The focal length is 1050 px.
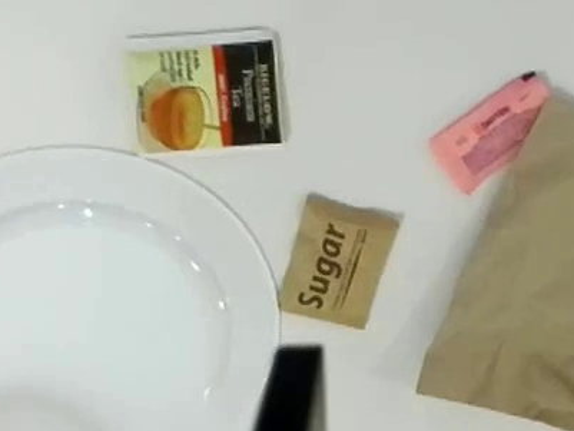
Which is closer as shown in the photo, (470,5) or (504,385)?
(470,5)

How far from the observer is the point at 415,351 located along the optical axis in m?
0.542

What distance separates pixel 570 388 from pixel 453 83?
182mm

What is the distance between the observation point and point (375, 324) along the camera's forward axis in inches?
21.00

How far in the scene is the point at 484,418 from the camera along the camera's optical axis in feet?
1.854

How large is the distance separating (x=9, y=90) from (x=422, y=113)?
183mm

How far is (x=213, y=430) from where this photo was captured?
0.544 m

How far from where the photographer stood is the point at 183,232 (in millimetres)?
502

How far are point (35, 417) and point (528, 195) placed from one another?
0.267 meters

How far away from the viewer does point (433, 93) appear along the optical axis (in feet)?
1.608

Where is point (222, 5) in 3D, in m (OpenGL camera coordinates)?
(-0.027, 0.090, -0.464)

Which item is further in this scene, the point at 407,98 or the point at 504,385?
the point at 504,385

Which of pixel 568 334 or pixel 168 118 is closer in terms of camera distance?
pixel 168 118

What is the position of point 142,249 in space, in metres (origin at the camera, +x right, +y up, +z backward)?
(-0.067, -0.017, -0.503)

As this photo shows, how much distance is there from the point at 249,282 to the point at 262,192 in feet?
0.153

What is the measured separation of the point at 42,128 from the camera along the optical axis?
18.79 inches

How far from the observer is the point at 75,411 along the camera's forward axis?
20.97 inches

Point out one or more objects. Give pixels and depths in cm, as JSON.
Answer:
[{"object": "tea packet", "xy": [211, 93], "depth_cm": 47.8}]
